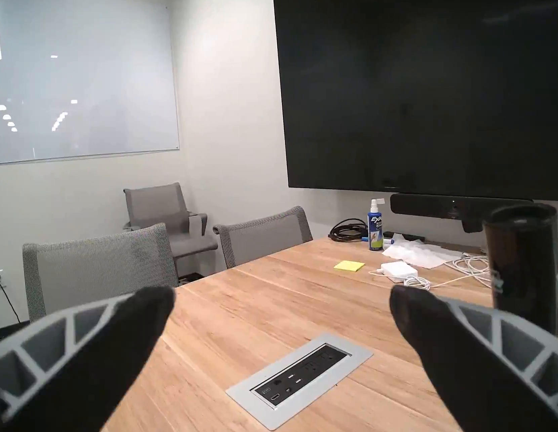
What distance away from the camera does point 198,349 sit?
0.65 metres

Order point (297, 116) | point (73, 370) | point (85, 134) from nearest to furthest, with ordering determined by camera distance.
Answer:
1. point (73, 370)
2. point (297, 116)
3. point (85, 134)

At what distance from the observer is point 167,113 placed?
8.511ft

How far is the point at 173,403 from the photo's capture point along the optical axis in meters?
0.49

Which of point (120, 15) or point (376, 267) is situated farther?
point (120, 15)

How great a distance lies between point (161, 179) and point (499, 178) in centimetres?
235.5

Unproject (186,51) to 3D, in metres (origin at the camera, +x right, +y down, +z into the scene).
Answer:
(-0.703, -1.244, 2.358)

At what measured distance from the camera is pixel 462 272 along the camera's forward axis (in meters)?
0.91

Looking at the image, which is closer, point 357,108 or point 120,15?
point 357,108

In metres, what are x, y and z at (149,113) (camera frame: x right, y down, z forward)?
(-1.027, -0.805, 2.500)

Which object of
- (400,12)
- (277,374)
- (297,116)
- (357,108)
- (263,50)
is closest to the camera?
(277,374)

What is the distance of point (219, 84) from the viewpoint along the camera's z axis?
2.10m

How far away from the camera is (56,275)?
936mm

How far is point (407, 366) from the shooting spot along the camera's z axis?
1.770ft

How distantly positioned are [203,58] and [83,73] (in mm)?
879

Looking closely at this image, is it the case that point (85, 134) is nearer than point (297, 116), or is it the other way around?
point (297, 116)

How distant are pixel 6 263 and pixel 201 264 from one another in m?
1.38

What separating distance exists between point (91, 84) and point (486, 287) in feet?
8.57

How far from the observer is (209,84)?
2192 mm

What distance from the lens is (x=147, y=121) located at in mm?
2499

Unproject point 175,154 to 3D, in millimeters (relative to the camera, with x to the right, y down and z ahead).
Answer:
(-858, -509, 2673)

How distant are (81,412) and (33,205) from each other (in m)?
2.55

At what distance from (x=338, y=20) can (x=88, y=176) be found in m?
1.98
